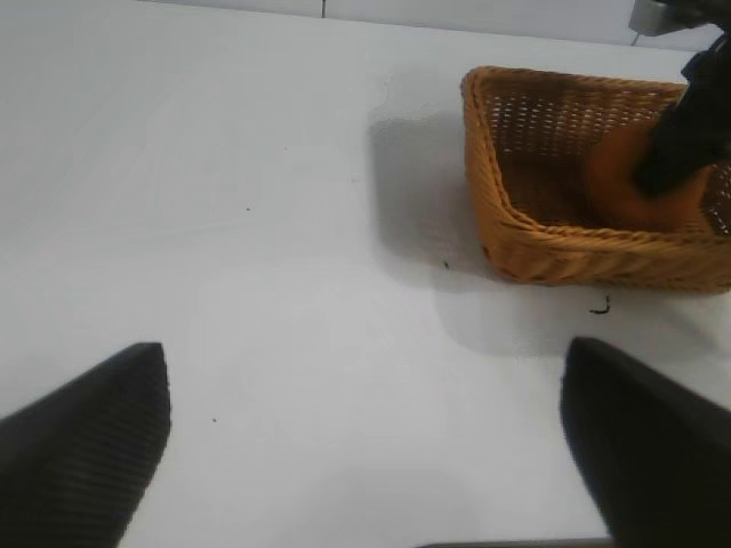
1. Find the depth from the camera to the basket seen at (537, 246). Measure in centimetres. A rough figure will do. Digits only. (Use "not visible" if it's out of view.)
39
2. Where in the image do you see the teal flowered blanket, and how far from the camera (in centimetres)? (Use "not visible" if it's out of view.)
not visible
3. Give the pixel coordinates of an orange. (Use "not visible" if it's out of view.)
(612, 182)
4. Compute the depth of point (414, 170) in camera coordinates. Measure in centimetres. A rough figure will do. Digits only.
54
